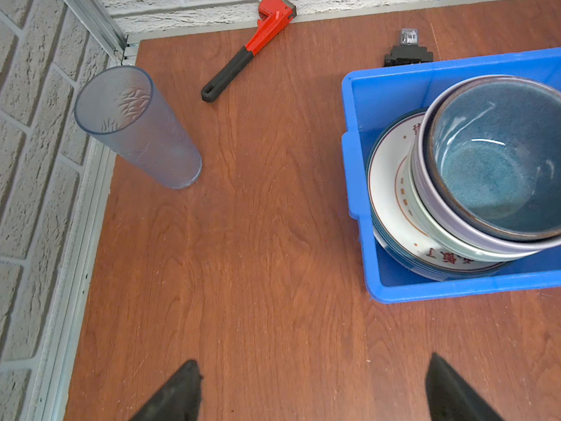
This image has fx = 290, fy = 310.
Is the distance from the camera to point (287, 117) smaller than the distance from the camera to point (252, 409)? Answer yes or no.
no
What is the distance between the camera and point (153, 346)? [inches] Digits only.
14.5
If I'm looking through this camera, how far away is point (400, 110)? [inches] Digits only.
14.5
